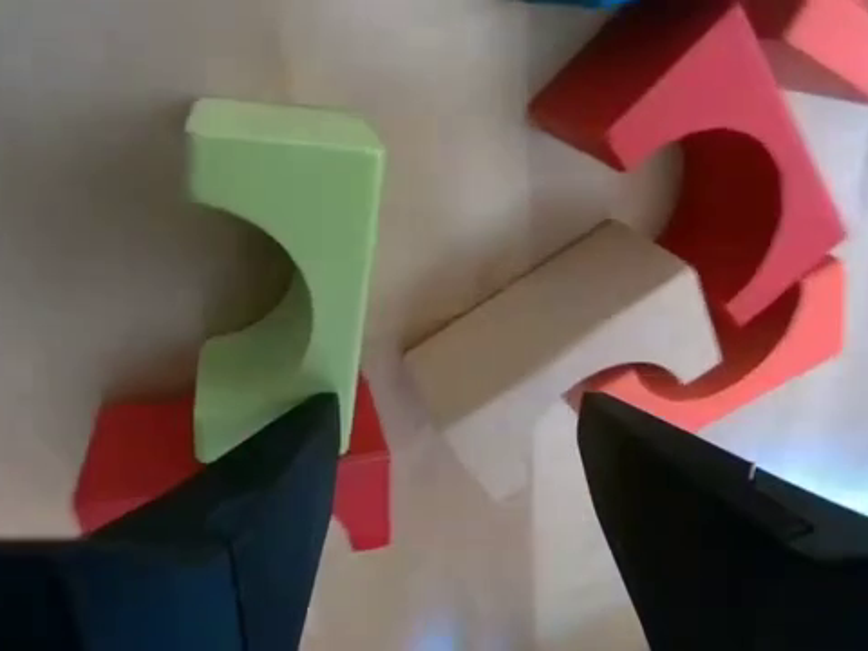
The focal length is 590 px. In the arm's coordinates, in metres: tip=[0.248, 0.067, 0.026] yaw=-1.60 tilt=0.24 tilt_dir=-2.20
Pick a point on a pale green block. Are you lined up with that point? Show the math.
Pale green block: pixel (286, 160)
Where the gripper would land: (426, 342)
Error right in the picture ≈ -0.027 m
Error up in the picture ≈ 0.049 m
Picture right, in the arm's axes = (cos(yaw), sin(yaw)) = (cos(-1.60), sin(-1.60)) = (-0.029, -1.000)
Picture up, in the arm's axes = (-sin(yaw), cos(yaw)) = (1.000, -0.029)
Move = error right · picture right + error up · picture up = -0.027 · (-0.029, -1.000) + 0.049 · (1.000, -0.029) = (0.050, 0.026) m
Goal = tip + move = (0.248, 0.067) + (0.050, 0.026) = (0.298, 0.093) m
Length of the move = √(0.050² + 0.026²) = 0.056 m
Lined up (within 0.02 m)? 0.056 ≥ 0.02, so no
